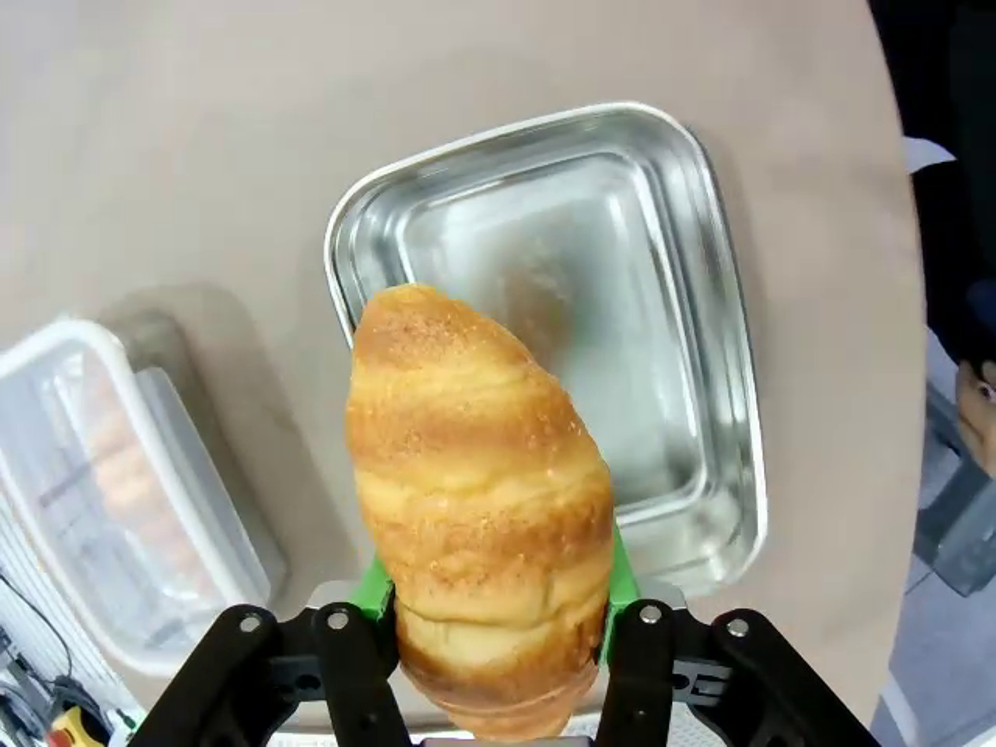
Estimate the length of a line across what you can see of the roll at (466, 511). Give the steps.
Actual size ≈ 4.9 cm
Opposite edges: (364, 520), (612, 500)
Size in pixels = √((612 − 364)² + (520 − 500)²) = 249 px
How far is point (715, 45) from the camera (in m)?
0.191
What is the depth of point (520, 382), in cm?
10.4
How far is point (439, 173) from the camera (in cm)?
18.6
